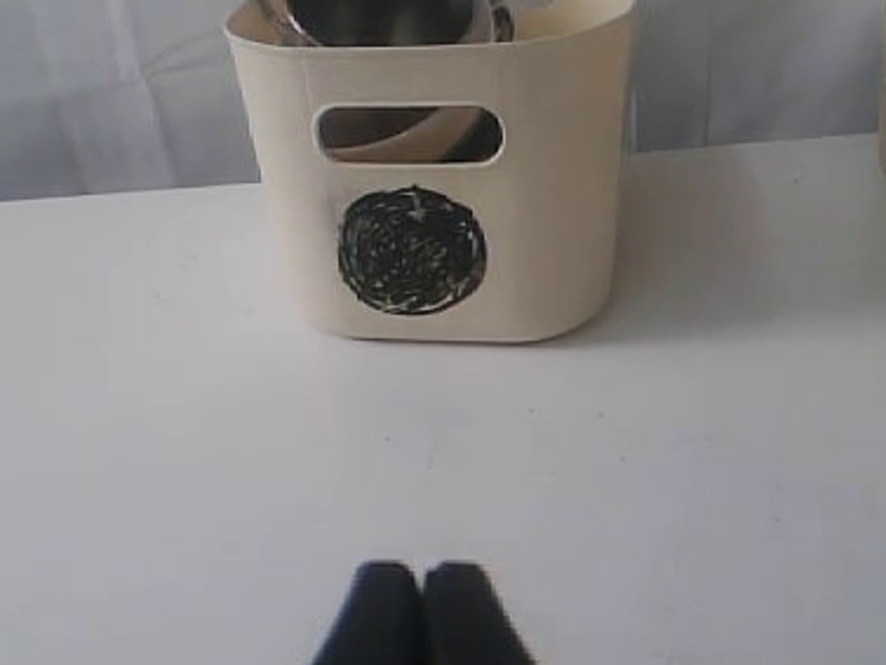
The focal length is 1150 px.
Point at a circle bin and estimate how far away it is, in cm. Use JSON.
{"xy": [490, 250], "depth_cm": 49.2}
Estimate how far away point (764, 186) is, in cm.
65.2
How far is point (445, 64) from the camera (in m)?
0.443
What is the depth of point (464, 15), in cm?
50.2
